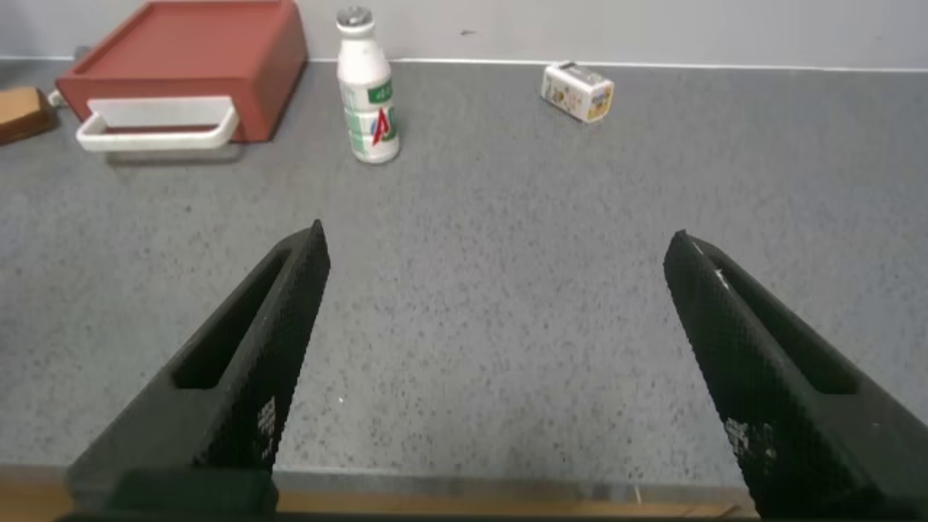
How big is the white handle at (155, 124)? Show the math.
Real size ≈ 15.6 cm
Edges: (81, 126), (238, 122)
Size in pixels = √((238 - 81)² + (126 - 122)²) = 157 px
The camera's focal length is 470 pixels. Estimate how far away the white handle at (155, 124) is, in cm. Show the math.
Depth = focal length · real size / size in pixels = 470 · 15.6 / 157 = 46.7 cm
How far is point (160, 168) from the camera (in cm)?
49.9
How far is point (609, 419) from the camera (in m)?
0.312
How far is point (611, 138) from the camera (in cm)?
53.3
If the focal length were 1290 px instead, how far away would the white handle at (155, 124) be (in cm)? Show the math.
Depth = focal length · real size / size in pixels = 1290 · 15.6 / 157 = 128.2 cm
